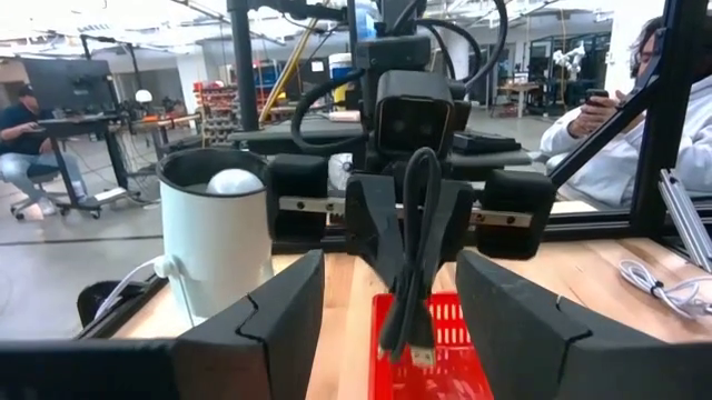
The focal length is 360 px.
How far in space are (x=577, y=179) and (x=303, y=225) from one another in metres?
1.326

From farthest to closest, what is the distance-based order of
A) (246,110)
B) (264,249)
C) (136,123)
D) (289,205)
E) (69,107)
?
(136,123), (69,107), (246,110), (264,249), (289,205)

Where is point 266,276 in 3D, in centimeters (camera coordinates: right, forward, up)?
(-10.4, 40.3, -8.1)

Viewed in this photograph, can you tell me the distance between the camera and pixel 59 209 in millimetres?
3485

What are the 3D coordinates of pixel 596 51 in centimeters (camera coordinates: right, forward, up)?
(278.9, 418.7, 178.5)

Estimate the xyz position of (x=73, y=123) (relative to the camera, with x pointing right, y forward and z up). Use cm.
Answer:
(-255.1, 318.9, 71.3)

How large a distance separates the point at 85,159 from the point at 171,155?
4.094 metres

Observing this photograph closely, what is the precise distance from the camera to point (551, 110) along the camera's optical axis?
4394 mm

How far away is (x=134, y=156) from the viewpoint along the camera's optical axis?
12.795 ft

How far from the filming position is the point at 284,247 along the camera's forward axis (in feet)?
1.913

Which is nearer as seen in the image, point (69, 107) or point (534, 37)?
point (69, 107)

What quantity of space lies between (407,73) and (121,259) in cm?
294.0

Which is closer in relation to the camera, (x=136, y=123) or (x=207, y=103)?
(x=136, y=123)

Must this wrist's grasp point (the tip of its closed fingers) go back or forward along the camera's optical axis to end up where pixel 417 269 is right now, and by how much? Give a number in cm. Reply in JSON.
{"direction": "forward", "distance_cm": 6.0}

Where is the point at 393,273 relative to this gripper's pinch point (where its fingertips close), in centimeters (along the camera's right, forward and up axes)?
(0.7, 6.7, -1.5)

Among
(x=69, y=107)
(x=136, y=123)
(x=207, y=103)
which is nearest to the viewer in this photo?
(x=69, y=107)

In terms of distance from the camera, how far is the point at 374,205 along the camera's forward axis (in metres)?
0.215

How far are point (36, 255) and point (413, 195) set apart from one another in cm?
359.9

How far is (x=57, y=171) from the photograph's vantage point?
130.68 inches

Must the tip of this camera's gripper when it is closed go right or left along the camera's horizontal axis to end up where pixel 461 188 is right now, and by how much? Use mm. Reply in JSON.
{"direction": "right", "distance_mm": 53}

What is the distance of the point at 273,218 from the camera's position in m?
0.254

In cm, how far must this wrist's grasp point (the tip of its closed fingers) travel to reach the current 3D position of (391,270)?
7.2

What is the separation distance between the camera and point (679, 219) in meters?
0.488

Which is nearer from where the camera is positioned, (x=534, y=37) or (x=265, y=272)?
(x=265, y=272)

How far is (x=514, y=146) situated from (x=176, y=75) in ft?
14.418

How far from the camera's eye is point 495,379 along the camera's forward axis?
8.2 centimetres

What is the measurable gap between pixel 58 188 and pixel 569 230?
4357 mm
